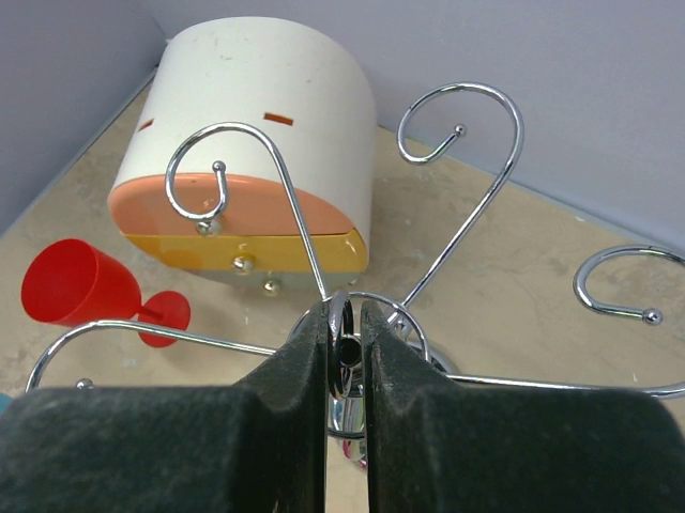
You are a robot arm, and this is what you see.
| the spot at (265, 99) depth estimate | 12.7 inches |
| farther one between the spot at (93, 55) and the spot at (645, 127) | the spot at (93, 55) |
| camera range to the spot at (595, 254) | 18.8 inches |
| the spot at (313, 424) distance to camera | 2.9 inches |
